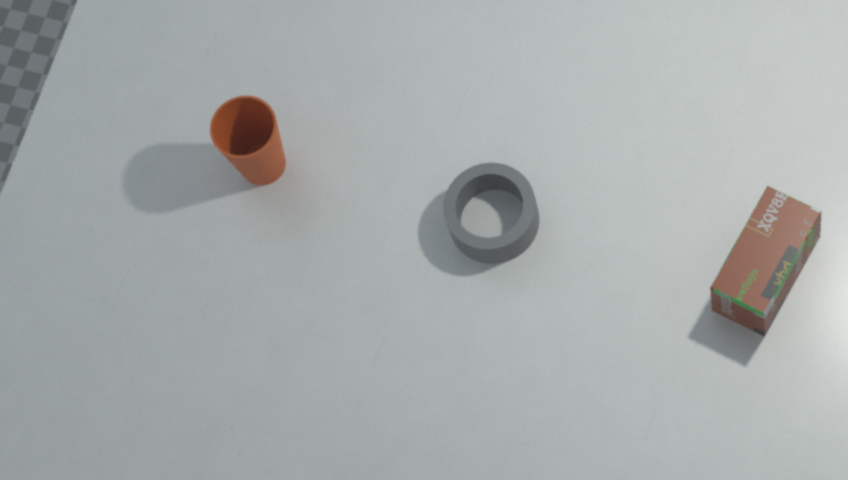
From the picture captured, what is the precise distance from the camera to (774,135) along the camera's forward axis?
2605 mm

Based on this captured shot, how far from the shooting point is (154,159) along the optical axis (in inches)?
106.46

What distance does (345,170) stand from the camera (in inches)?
104.90

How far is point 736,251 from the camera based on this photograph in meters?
2.48

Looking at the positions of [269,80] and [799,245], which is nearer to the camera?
[799,245]

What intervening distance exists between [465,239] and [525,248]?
7.5cm

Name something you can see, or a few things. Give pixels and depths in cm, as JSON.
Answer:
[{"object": "cup", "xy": [249, 138], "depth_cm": 266.9}, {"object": "box", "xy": [766, 260], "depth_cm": 247.0}]

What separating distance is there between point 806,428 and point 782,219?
0.740 feet

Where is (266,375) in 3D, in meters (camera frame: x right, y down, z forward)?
(-0.176, 0.152, 2.590)

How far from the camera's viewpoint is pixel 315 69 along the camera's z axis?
2716 mm

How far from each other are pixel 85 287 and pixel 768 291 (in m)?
0.78

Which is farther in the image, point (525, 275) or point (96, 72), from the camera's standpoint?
point (96, 72)

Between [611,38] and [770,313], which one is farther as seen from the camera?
[611,38]

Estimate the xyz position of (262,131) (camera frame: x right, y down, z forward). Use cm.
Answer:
(-18.6, -12.5, 265.9)

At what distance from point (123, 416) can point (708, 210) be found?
695mm

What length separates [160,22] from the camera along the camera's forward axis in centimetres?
276.7

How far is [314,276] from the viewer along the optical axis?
262.4 centimetres

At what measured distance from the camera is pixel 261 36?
274.1 centimetres
